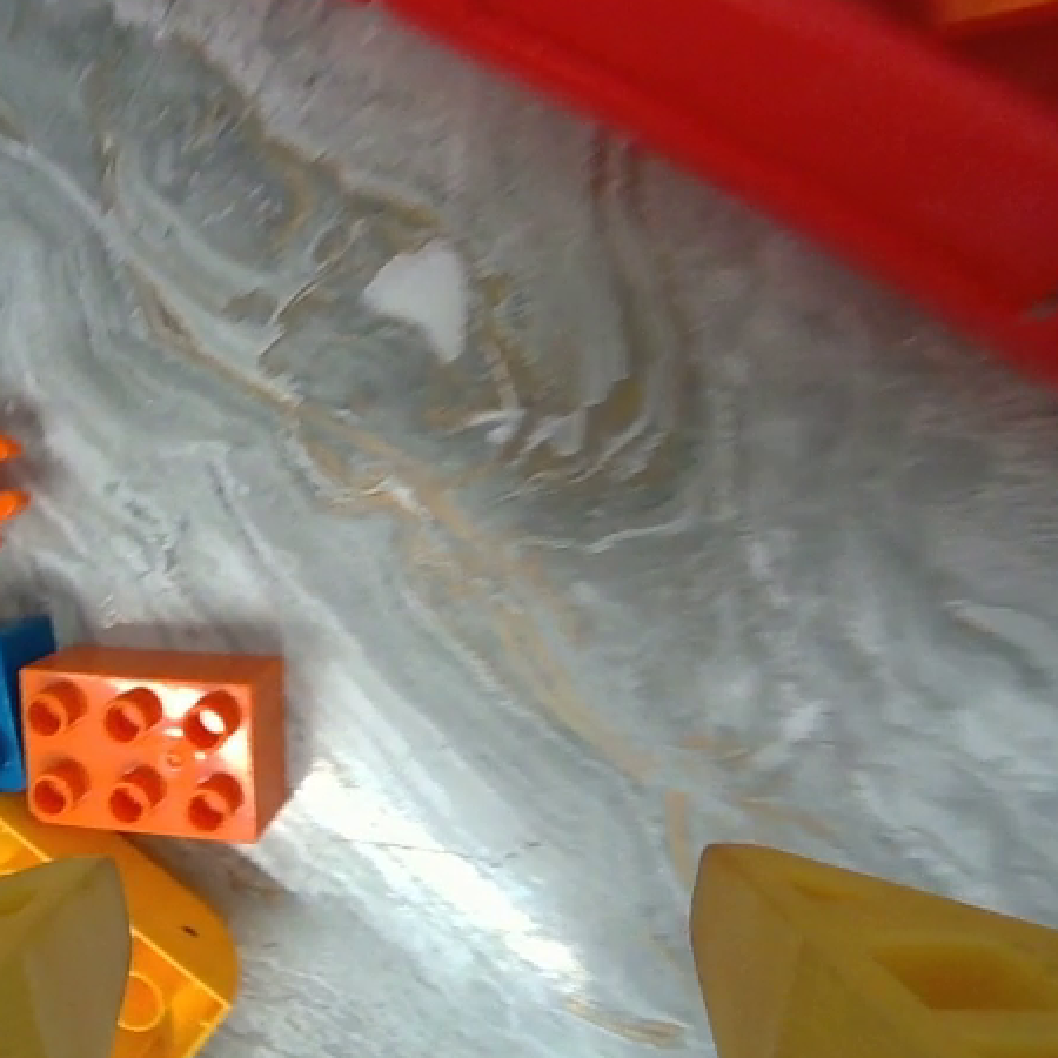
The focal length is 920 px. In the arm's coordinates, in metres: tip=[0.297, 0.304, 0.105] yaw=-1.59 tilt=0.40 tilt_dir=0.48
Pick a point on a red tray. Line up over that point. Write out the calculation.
Red tray: at (974, 170)
Going straight down, the gripper lands at: (496, 688)
Gap right in the picture ~ 0.066 m
Gap up in the picture ~ 0.078 m
Picture right, in the arm's axes = (cos(yaw), sin(yaw)) = (cos(-1.59), sin(-1.59)) = (-0.019, -1.000)
Picture up, in the arm's axes = (-sin(yaw), cos(yaw)) = (1.000, -0.019)
Move = gap right * picture right + gap up * picture up = 0.066 * (-0.019, -1.000) + 0.078 * (1.000, -0.019) = (0.077, -0.067) m
New position = tip + move = (0.297, 0.304) + (0.077, -0.067) = (0.374, 0.237) m
Distance to move = sqrt(0.077**2 + (-0.067)**2) = 0.102 m
Lined up to begin with (within 0.02 m)? 0.102 >= 0.02, so no
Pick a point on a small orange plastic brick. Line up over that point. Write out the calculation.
Small orange plastic brick: at (149, 741)
Going straight down, the gripper lands at: (496, 688)
Gap right in the picture ~ -0.063 m
Gap up in the picture ~ -0.007 m
Picture right, in the arm's axes = (cos(yaw), sin(yaw)) = (cos(-1.59), sin(-1.59)) = (-0.019, -1.000)
Picture up, in the arm's axes = (-sin(yaw), cos(yaw)) = (1.000, -0.019)
Move = gap right * picture right + gap up * picture up = -0.063 * (-0.019, -1.000) + (-0.007) * (1.000, -0.019) = (-0.006, 0.063) m
New position = tip + move = (0.297, 0.304) + (-0.006, 0.063) = (0.291, 0.367) m
Distance to move = sqrt((-0.006)**2 + 0.063**2) = 0.063 m
Lined up to begin with (within 0.02 m)? 0.063 >= 0.02, so no
